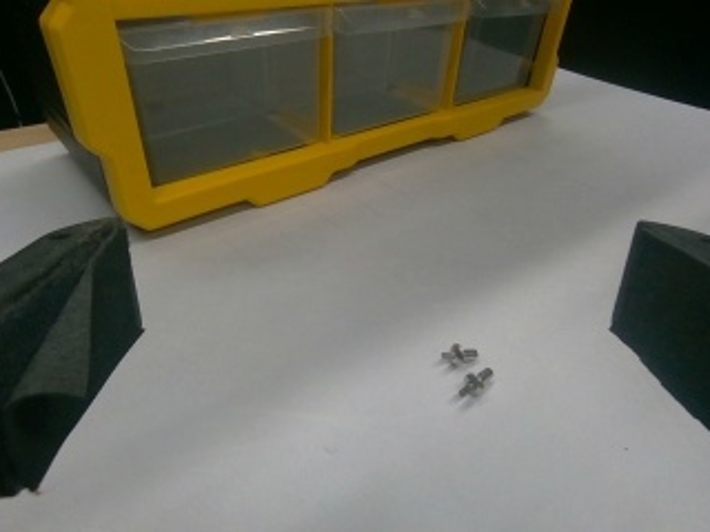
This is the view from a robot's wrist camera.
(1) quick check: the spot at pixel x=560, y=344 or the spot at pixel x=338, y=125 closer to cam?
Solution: spot at pixel x=560, y=344
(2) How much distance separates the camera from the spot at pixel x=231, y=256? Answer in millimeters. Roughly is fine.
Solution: 261
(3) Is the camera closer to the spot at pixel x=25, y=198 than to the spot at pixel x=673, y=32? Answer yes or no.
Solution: yes
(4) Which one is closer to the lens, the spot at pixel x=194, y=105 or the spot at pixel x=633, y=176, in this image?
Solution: spot at pixel x=194, y=105
